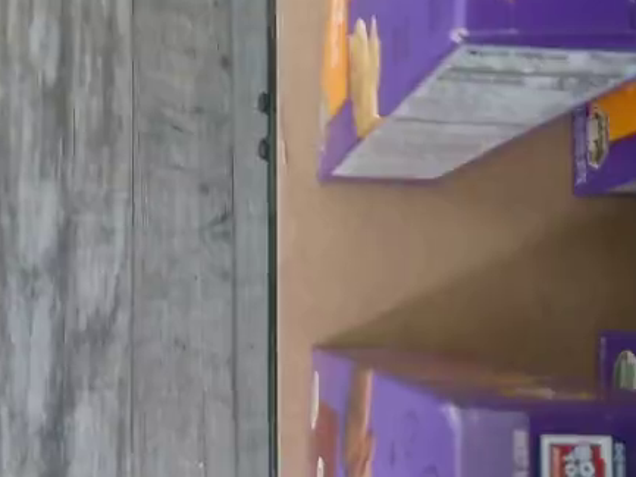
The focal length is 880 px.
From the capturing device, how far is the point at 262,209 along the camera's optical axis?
422 mm

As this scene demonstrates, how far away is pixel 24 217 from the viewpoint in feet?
1.335

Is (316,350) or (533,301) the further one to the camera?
(533,301)

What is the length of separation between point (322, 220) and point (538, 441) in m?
0.210

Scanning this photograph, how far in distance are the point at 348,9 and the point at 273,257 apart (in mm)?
119

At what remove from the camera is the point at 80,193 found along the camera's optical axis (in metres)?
0.411

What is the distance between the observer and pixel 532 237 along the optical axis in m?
0.362

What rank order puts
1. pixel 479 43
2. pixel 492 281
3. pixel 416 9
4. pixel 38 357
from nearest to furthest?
1. pixel 479 43
2. pixel 416 9
3. pixel 492 281
4. pixel 38 357

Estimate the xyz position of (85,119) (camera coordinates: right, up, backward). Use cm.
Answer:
(-10.9, 5.6, -41.4)

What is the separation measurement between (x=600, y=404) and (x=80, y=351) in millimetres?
296

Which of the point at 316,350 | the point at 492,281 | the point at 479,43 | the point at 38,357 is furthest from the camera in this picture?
the point at 38,357

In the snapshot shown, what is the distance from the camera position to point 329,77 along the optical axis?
316 millimetres

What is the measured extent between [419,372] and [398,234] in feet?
0.449

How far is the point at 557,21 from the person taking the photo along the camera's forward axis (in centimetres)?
16.0

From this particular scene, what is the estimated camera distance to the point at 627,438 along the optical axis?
0.506 ft

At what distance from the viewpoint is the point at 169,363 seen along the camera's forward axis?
1.351 ft

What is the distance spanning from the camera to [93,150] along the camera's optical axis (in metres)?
0.414

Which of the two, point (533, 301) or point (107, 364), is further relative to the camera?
point (107, 364)

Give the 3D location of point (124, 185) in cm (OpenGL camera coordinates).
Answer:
(-9.1, 2.5, -41.4)

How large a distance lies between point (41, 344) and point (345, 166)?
0.588 ft

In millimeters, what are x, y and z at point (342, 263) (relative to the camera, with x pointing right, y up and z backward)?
(10, -10, -355)

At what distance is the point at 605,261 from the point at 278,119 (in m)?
0.146
